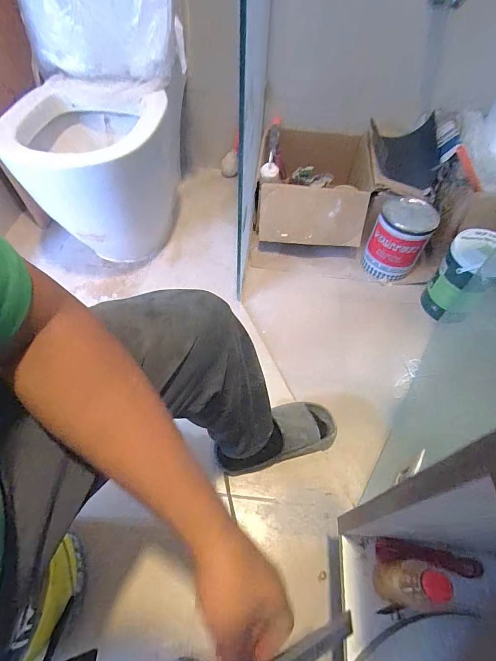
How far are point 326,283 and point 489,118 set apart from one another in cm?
66.1

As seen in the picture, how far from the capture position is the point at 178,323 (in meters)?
0.376

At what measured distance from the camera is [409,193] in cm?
105.8

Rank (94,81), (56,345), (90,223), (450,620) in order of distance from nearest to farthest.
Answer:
(56,345)
(450,620)
(90,223)
(94,81)

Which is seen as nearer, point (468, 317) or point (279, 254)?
point (468, 317)

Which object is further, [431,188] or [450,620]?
[431,188]

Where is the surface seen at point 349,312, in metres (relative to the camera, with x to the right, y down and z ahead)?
(0.315, -0.056, 1.089)

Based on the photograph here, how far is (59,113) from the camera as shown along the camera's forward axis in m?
1.008

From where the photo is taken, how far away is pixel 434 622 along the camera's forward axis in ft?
1.625

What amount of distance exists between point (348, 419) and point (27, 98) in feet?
4.070

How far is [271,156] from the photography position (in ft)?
3.651

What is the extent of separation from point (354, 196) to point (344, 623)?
1.040m

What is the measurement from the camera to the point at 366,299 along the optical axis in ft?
3.660

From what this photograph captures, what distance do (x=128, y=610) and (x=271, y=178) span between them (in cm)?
113.7

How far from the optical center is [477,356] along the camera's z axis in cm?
89.8

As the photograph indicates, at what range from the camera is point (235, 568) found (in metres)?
0.289

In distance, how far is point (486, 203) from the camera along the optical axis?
0.986m

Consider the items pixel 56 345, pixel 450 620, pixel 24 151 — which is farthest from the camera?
pixel 24 151

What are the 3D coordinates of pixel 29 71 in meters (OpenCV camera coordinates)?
(-0.603, -0.717, 0.971)

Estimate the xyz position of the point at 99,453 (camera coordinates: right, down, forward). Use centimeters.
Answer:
(-12.9, 10.7, 30.6)

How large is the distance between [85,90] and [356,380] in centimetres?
111.6

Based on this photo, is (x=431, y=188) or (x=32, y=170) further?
(x=431, y=188)

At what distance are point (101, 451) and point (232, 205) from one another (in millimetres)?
1205
